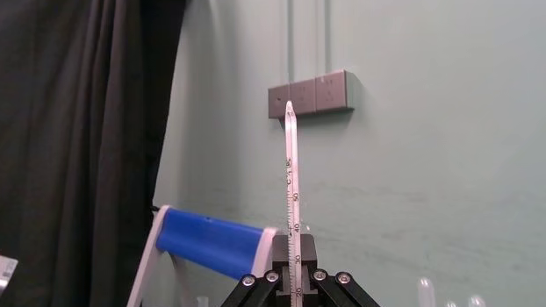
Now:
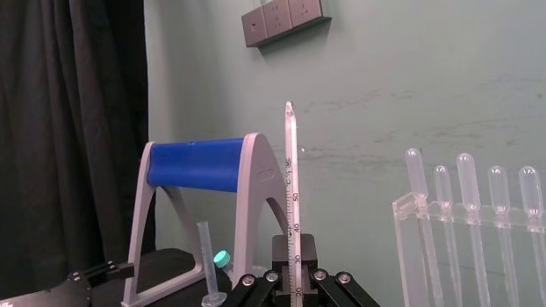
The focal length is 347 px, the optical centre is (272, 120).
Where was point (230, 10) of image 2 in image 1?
[258, 80]
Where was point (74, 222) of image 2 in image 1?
[67, 262]
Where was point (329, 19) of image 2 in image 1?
[352, 110]
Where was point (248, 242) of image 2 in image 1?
out of view
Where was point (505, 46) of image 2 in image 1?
[518, 171]
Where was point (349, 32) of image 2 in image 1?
[370, 125]
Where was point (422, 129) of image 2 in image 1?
[430, 234]
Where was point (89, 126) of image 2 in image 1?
[104, 169]
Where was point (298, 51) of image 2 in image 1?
[318, 132]
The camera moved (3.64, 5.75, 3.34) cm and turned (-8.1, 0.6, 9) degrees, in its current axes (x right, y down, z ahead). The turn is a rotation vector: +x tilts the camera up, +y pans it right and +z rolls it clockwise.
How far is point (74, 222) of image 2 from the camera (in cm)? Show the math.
Same point in image 1: (67, 262)
Lens distortion: small
With the camera's turn undone = (67, 262) rotated by (8.1, -0.6, -9) degrees = (93, 237)
Shift in x = 93 - 74 = 19 px
Pixels from centre = 93 - 272 = -179 px
Depth = (focal length · move right - pixels from centre · move ahead) / shift = (347 · 3.64 - (-179) · 3.34) / 19 = (1263.08 - (-597.86)) / 19 = 1860.94 / 19 = 97.9 cm
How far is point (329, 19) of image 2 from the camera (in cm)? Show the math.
Same point in image 1: (352, 110)
Lens distortion: small
With the camera's turn undone = (352, 110) rotated by (8.1, -0.6, -9) degrees = (343, 48)
Shift in y = 48 - 19 = 29 px
Pixels from centre = 48 - 120 = -72 px
Depth = (focal length · move down - pixels from centre · move ahead) / shift = (347 · 5.75 - (-72) · 3.34) / 29 = (1995.25 - (-240.48)) / 29 = 2235.73 / 29 = 77.1 cm
